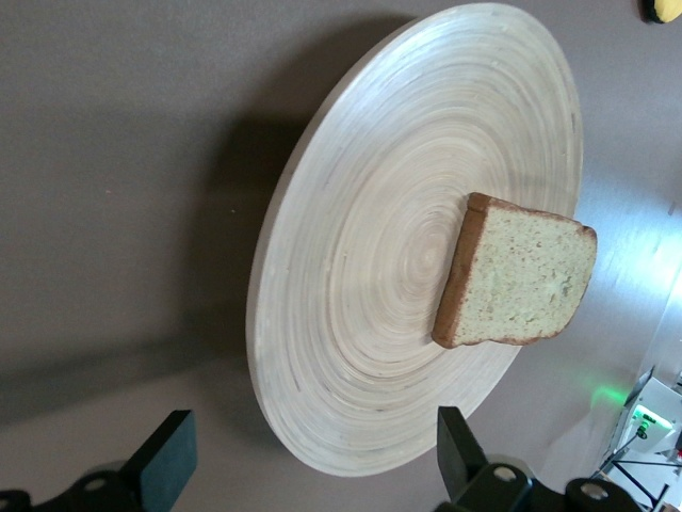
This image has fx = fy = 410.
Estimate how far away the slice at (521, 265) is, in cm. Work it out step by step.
Real size ≈ 10.9 cm
Opposite edges: (500, 342), (537, 210)
Apparent size = √((537 − 500)² + (342 − 210)²) = 137 px
Depth = focal length × real size / apparent size = 410 × 10.9 / 137 = 32.6 cm
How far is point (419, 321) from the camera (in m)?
0.310
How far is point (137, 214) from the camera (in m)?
0.174
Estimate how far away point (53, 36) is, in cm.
13.9
